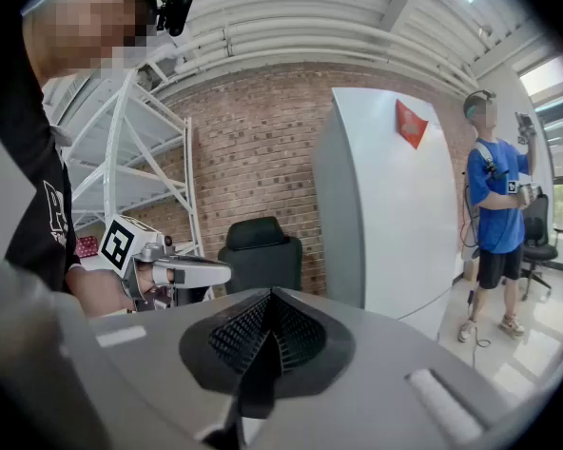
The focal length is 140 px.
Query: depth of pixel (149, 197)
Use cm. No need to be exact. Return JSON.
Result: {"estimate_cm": 105}
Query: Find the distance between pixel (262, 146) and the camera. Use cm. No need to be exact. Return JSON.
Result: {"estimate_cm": 103}
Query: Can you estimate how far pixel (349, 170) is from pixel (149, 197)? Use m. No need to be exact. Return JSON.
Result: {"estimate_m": 1.60}
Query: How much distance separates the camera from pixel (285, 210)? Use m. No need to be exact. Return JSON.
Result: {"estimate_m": 1.05}
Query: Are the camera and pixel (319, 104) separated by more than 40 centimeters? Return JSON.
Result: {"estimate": true}
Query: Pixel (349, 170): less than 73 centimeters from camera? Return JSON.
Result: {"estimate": true}
